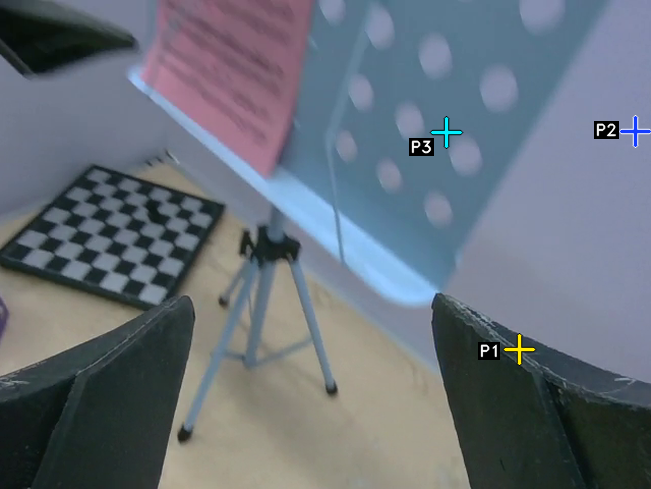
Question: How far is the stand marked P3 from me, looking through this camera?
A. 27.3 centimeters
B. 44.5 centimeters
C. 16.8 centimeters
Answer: A

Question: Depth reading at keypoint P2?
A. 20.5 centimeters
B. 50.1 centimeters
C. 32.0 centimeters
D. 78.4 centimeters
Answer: B

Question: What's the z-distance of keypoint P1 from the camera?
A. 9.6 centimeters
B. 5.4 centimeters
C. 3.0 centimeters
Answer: A

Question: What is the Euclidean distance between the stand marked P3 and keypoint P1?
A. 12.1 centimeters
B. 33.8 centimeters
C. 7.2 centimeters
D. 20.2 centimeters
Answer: D

